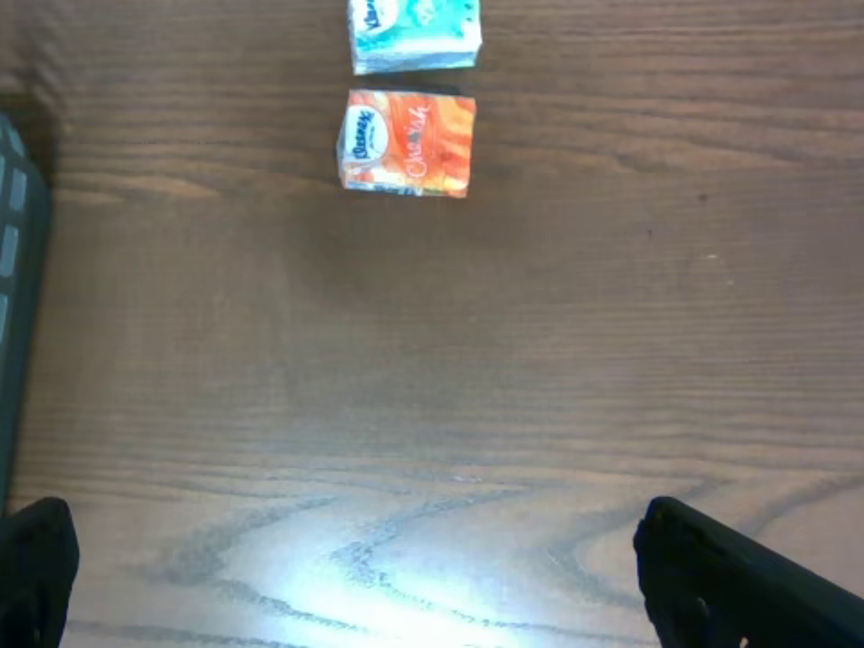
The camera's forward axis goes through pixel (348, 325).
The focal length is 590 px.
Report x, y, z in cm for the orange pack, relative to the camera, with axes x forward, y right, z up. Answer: (32.8, 3.2, 11.1)
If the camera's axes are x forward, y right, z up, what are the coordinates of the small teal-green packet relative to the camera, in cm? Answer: (33.3, 3.5, 16.6)
